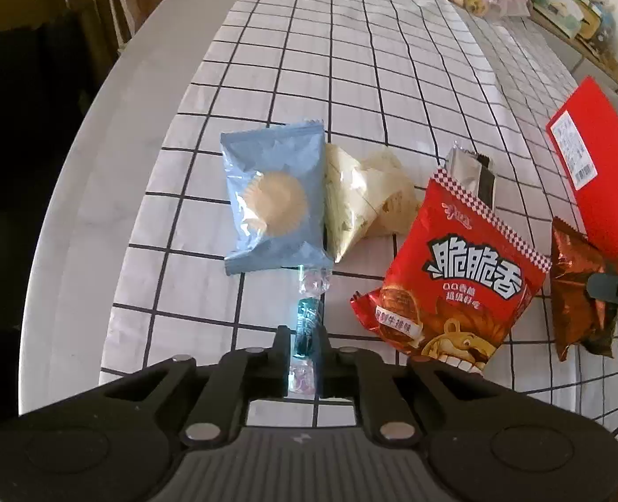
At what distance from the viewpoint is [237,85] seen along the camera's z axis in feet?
0.831

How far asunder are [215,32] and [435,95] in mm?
241

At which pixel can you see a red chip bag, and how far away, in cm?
[455,274], 16.9 cm

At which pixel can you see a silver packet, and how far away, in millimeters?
(471, 170), 229 millimeters

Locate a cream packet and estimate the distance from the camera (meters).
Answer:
(361, 194), 0.180 meters

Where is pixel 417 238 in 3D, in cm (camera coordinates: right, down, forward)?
(5.9, -0.7, 17.2)

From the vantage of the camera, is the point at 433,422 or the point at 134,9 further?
the point at 134,9

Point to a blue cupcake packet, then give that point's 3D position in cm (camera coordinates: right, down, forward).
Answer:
[273,194], at (-1.9, -3.0, 17.5)

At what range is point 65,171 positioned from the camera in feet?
0.638

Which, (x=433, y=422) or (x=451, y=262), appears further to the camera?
(x=451, y=262)

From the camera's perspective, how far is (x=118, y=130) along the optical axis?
0.709 feet

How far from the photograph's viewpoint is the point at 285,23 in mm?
311

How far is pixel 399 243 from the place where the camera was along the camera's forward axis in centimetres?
21.6

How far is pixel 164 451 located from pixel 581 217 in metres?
0.414

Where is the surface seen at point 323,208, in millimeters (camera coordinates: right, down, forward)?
(8, -23, 181)

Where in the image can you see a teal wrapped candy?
(306, 323)

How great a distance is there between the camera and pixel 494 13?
0.460 meters

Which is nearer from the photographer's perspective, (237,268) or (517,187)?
(237,268)

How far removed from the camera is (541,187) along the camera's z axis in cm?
27.5

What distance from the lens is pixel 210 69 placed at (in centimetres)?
25.7

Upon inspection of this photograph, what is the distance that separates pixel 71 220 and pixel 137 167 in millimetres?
60

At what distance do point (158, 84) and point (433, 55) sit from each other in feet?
1.046
